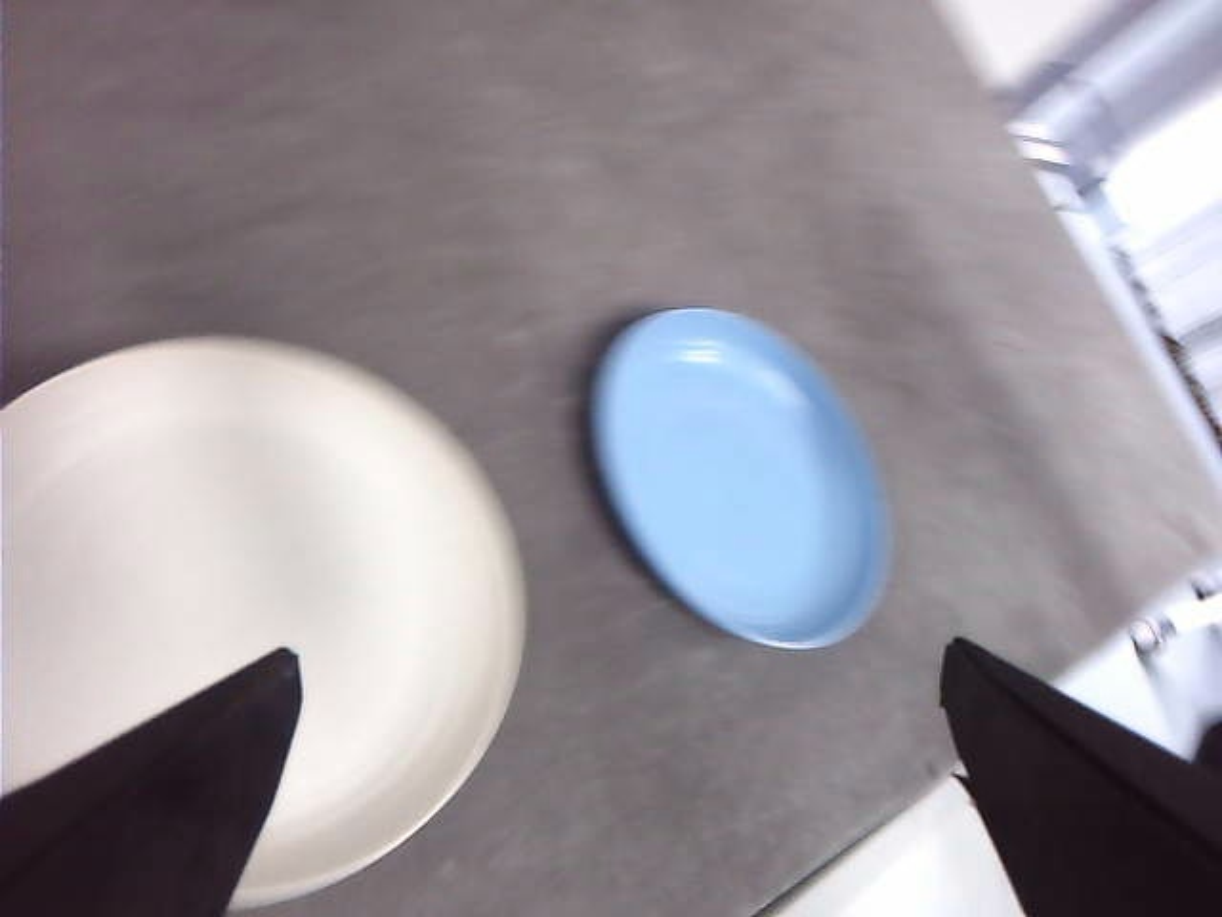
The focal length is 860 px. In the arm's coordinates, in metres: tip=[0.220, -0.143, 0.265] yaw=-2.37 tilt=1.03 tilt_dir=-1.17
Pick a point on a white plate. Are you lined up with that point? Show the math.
White plate: pixel (228, 593)
Spot straight below the gripper: (270, 869)
Error right in the image ≈ -0.035 m
Error up in the image ≈ 0.092 m
Image right, in the arm's axes = (cos(yaw), sin(yaw)) = (cos(-2.37), sin(-2.37)) = (-0.717, -0.697)
Image up, in the arm's axes = (-sin(yaw), cos(yaw)) = (0.697, -0.717)
Move = error right * image right + error up * image up = -0.035 * (-0.717, -0.697) + 0.092 * (0.697, -0.717) = (0.089, -0.042) m
New position = tip + move = (0.220, -0.143) + (0.089, -0.042) = (0.309, -0.185) m
Length of the move = sqrt(0.089^2 + (-0.042)^2) = 0.098 m
Lined up (within 0.02 m)? 0.098 >= 0.02, so no
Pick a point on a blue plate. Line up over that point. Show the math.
Blue plate: pixel (739, 474)
Spot straight below the gripper: (270, 869)
Error right in the image ≈ 0.214 m
Error up in the image ≈ 0.220 m
Image right, in the arm's axes = (cos(yaw), sin(yaw)) = (cos(-2.37), sin(-2.37)) = (-0.717, -0.697)
Image up, in the arm's axes = (-sin(yaw), cos(yaw)) = (0.697, -0.717)
Move = error right * image right + error up * image up = 0.214 * (-0.717, -0.697) + 0.220 * (0.697, -0.717) = (0.000, -0.307) m
New position = tip + move = (0.220, -0.143) + (0.000, -0.307) = (0.220, -0.450) m
Length of the move = sqrt(0.000^2 + (-0.307)^2) = 0.307 m
Lined up before moving (within 0.02 m)? 0.307 >= 0.02, so no
